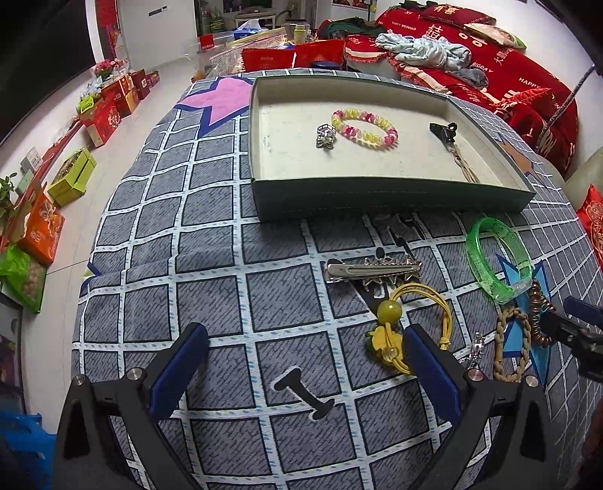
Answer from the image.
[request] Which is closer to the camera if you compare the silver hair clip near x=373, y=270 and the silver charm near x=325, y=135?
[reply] The closer one is the silver hair clip.
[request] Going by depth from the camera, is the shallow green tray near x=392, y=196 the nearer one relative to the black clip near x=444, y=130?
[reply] Yes
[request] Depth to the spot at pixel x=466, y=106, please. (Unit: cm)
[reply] I'd say 34.4 cm.
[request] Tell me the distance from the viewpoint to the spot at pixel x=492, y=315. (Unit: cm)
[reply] The camera is 12.4 cm from the spot at pixel x=492, y=315.
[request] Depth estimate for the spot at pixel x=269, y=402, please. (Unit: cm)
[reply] Somewhere near 9.9 cm.
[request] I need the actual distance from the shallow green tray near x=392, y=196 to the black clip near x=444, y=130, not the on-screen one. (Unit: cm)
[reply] Roughly 16.8 cm.
